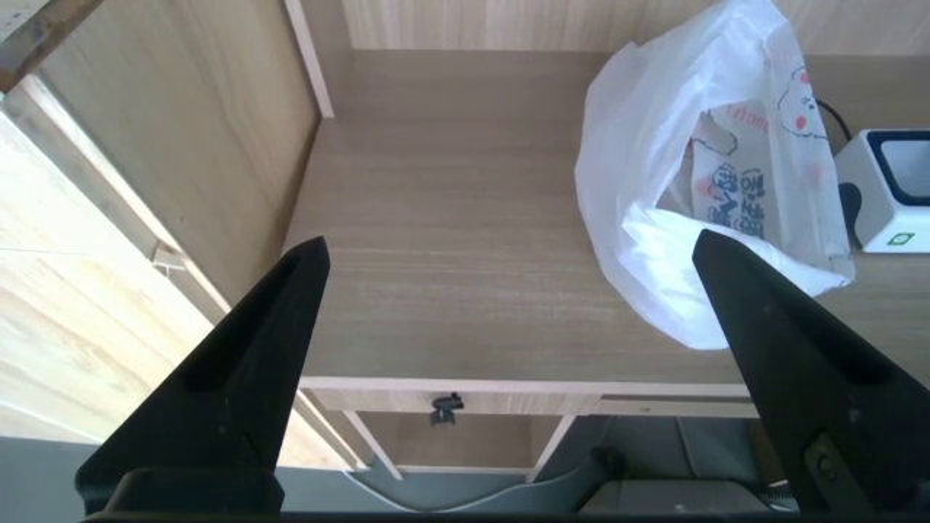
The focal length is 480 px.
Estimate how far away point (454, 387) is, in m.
0.412
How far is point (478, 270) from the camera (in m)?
0.458
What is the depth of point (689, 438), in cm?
106.3
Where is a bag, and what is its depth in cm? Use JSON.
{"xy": [705, 157], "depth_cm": 52.2}
